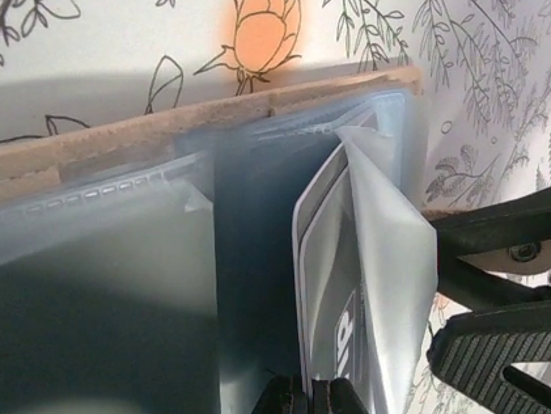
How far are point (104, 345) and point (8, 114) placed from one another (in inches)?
1.35

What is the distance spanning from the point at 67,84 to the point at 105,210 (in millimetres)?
17

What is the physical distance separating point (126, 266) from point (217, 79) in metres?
0.033

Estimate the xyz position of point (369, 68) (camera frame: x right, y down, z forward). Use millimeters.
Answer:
(21, -31, 126)

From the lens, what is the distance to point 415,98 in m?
0.147

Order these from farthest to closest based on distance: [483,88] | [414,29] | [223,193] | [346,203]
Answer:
1. [483,88]
2. [414,29]
3. [346,203]
4. [223,193]

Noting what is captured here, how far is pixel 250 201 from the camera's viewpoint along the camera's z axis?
100mm

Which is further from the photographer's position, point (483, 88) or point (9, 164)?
point (483, 88)

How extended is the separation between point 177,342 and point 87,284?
21 mm

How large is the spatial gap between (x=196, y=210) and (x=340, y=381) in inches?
1.36

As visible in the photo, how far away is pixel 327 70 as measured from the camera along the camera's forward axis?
0.114 metres

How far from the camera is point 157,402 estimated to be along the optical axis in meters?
0.093

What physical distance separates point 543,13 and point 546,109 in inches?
2.02

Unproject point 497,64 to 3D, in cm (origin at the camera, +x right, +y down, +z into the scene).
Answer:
(7.6, -4.8, 18.9)

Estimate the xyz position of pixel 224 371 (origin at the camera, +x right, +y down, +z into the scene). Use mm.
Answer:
(-9, 30, 106)

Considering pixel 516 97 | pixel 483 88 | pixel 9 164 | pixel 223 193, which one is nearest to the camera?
pixel 9 164

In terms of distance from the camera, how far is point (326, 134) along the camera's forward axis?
11.2 cm

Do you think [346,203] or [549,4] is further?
[549,4]

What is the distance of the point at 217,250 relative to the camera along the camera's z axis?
96mm

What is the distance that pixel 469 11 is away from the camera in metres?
0.161

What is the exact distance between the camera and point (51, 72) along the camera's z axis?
70 millimetres

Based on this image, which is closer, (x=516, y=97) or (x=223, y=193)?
(x=223, y=193)

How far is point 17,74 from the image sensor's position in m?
0.067
